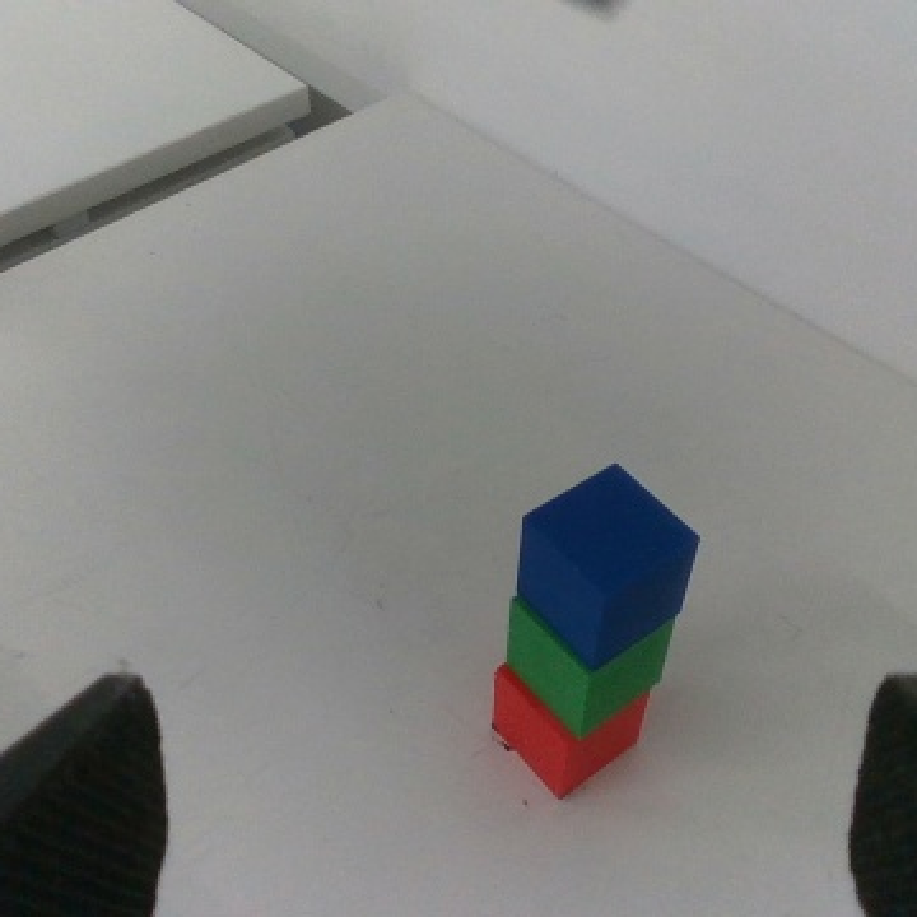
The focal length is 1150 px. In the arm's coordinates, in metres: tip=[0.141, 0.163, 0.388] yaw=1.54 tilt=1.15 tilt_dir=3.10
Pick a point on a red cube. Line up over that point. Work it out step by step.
Red cube: at (564, 760)
Spot straight below the gripper: below the picture
Error right in the picture ~ 0.055 m
Error up in the picture ~ 0.207 m
Picture right, in the arm's axes = (cos(yaw), sin(yaw)) = (cos(1.54), sin(1.54)) = (0.031, 1.000)
Picture up, in the arm's axes = (-sin(yaw), cos(yaw)) = (-1.000, 0.031)
Move = error right * picture right + error up * picture up = 0.055 * (0.031, 1.000) + 0.207 * (-1.000, 0.031) = (-0.205, 0.061) m
Target = tip + move = (0.141, 0.163) + (-0.205, 0.061) = (-0.064, 0.224) m
Length of the move = sqrt((-0.205)**2 + 0.061**2) = 0.214 m
Already lined up (within 0.02 m)? 0.214 >= 0.02, so no
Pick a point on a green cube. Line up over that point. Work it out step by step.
Green cube: at (587, 696)
Spot straight below the gripper: below the picture
Error right in the picture ~ 0.058 m
Error up in the picture ~ 0.203 m
Picture right, in the arm's axes = (cos(yaw), sin(yaw)) = (cos(1.54), sin(1.54)) = (0.031, 1.000)
Picture up, in the arm's axes = (-sin(yaw), cos(yaw)) = (-1.000, 0.031)
Move = error right * picture right + error up * picture up = 0.058 * (0.031, 1.000) + 0.203 * (-1.000, 0.031) = (-0.201, 0.064) m
Target = tip + move = (0.141, 0.163) + (-0.201, 0.064) = (-0.060, 0.227) m
Length of the move = sqrt((-0.201)**2 + 0.064**2) = 0.211 m
Already lined up (within 0.02 m)? 0.211 >= 0.02, so no
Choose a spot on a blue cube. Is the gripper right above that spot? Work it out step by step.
Blue cube: at (610, 548)
Spot straight below the gripper: below the picture
Error right in the picture ~ 0.060 m
Error up in the picture ~ 0.222 m
Picture right, in the arm's axes = (cos(yaw), sin(yaw)) = (cos(1.54), sin(1.54)) = (0.031, 1.000)
Picture up, in the arm's axes = (-sin(yaw), cos(yaw)) = (-1.000, 0.031)
Move = error right * picture right + error up * picture up = 0.060 * (0.031, 1.000) + 0.222 * (-1.000, 0.031) = (-0.220, 0.067) m
Target = tip + move = (0.141, 0.163) + (-0.220, 0.067) = (-0.079, 0.230) m
Length of the move = sqrt((-0.220)**2 + 0.067**2) = 0.230 m
Lined up (within 0.02 m)? 0.230 >= 0.02, so no
